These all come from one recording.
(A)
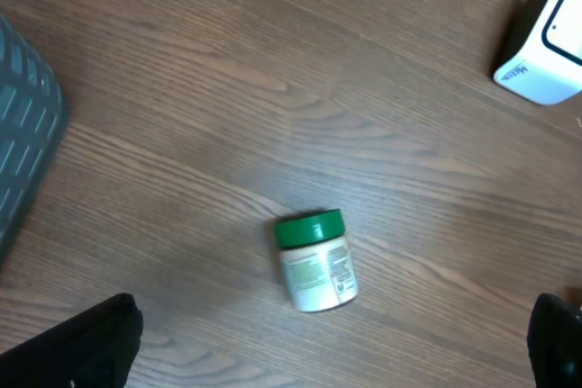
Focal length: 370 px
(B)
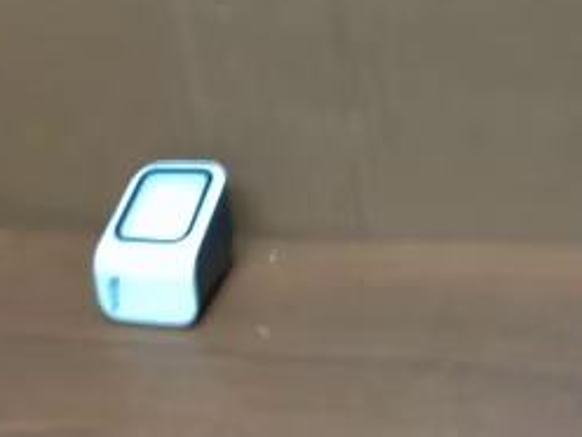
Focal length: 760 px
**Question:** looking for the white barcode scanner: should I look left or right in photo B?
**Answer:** Left

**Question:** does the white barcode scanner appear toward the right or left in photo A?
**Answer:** Right

